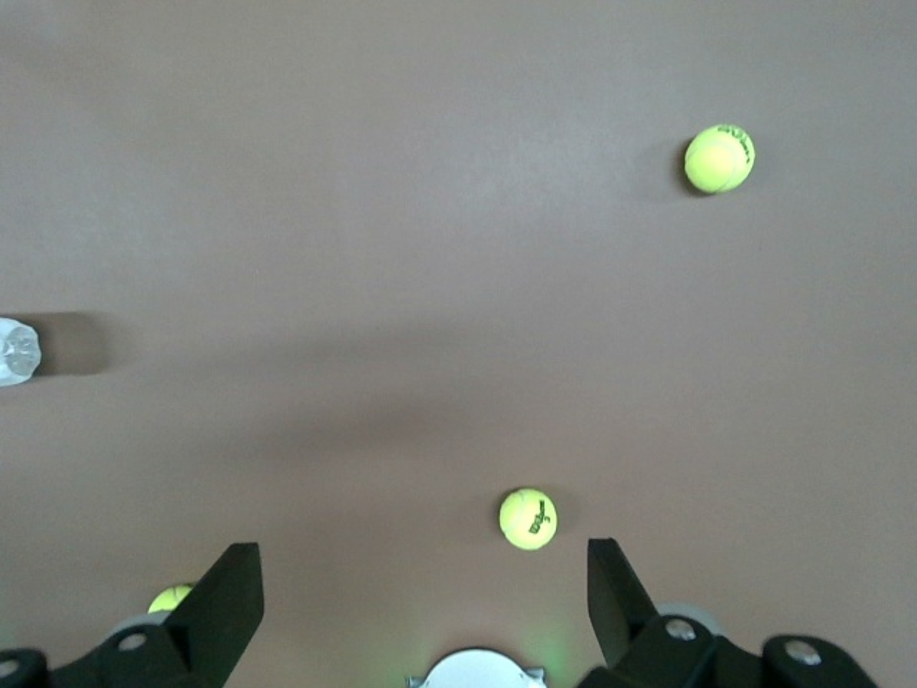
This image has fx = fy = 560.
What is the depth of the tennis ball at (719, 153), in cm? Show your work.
Actual size ≈ 6.7 cm
Opposite edges: (719, 125), (719, 192)
Size in the image = 192 − 125 = 67 px
Depth = focal length × actual size / size in the image = 560 × 6.7 / 67 = 56.0 cm
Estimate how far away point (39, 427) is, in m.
0.691
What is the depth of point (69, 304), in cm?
66.0
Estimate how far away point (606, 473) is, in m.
0.691
